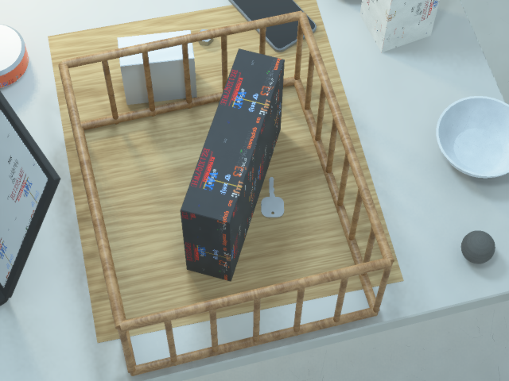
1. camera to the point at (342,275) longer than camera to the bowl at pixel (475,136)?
No
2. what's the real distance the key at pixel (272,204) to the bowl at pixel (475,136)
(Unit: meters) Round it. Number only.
0.3
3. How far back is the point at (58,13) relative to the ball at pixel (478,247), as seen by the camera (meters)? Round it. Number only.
0.2
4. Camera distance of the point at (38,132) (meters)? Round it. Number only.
1.4
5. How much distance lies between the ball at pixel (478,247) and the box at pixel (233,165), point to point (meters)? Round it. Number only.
0.3
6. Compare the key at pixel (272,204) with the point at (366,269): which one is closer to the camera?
point at (366,269)
